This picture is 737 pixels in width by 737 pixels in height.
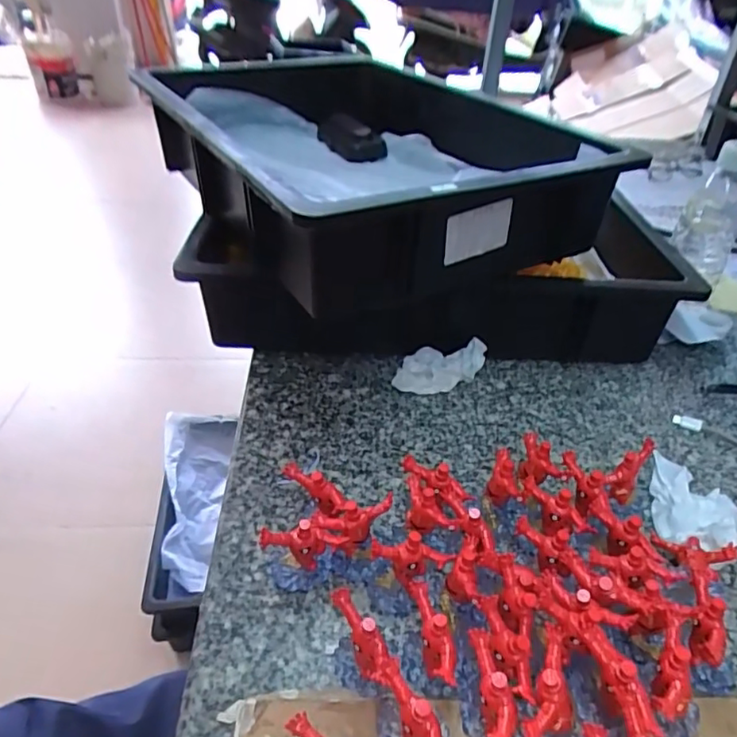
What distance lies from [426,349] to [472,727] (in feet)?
0.96

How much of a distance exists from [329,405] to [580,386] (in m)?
0.23

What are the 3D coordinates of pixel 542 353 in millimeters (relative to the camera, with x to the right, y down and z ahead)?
(162, -14, 540)

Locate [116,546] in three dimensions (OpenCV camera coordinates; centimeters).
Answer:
(-50.6, 35.8, 115.7)

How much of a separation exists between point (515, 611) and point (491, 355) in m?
0.27

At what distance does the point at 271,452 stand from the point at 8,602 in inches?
38.61

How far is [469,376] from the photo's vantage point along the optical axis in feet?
1.68

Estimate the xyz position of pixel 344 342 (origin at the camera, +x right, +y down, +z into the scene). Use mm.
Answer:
(-21, -23, 506)

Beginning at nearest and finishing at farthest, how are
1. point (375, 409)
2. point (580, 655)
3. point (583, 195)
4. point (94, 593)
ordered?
1. point (580, 655)
2. point (583, 195)
3. point (375, 409)
4. point (94, 593)

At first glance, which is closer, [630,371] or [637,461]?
[637,461]

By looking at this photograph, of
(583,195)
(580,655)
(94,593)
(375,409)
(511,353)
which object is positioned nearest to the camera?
(580,655)

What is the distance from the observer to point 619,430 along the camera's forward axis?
1.572 ft

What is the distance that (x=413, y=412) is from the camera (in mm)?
481

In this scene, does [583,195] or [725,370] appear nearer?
[583,195]

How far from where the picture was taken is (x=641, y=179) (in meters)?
1.02

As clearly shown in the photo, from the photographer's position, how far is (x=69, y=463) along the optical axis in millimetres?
1389

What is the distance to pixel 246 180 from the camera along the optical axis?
382 mm

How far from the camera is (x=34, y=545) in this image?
116.0 cm

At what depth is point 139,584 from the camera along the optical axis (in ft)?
3.72

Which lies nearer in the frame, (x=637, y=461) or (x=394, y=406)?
(x=637, y=461)

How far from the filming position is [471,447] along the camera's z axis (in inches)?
17.87

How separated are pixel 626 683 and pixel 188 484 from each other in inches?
38.85
